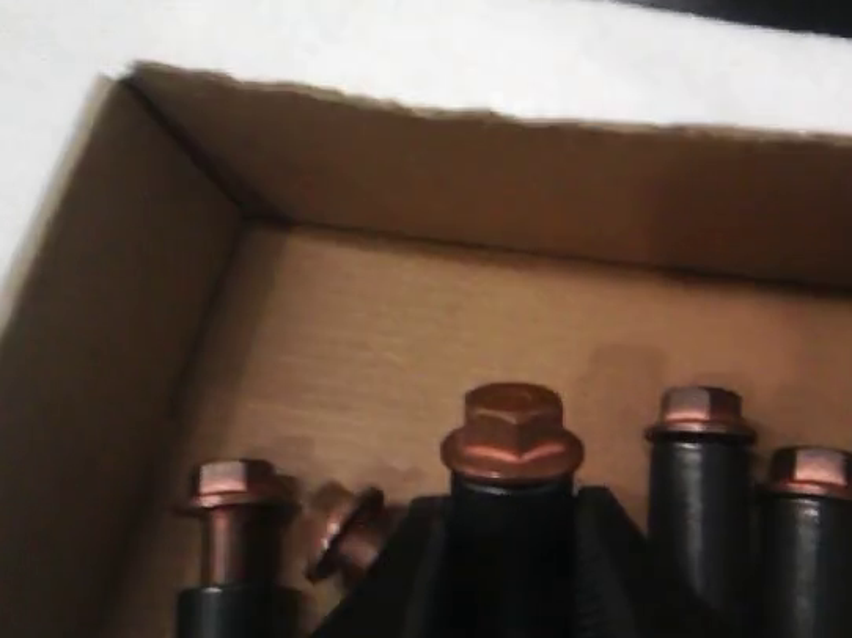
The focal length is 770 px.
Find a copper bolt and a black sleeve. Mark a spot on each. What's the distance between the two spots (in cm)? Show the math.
Copper bolt: at (513, 432), depth: about 9.6 cm
Black sleeve: at (513, 580), depth: about 10.0 cm
Offset in the image plane: about 1.9 cm
Depth offset = 10.0 - 9.6 = 0.4 cm
Total distance = sqrt(offset in the image plane^2 + depth offset^2) = sqrt(1.9^2 + 0.4^2) = 1.9 cm
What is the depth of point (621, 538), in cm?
9.4
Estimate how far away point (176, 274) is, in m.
0.143
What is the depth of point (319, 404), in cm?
14.6
